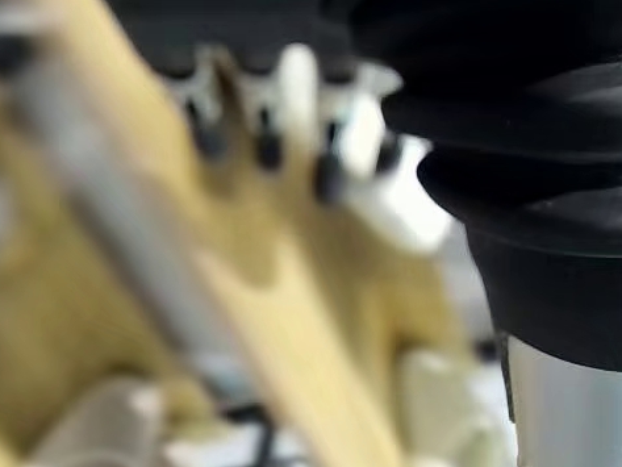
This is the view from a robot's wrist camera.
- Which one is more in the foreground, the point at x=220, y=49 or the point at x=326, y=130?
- the point at x=220, y=49
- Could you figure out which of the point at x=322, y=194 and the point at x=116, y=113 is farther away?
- the point at x=322, y=194
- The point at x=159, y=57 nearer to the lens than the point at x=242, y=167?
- yep
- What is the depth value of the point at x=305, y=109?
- 202 millimeters
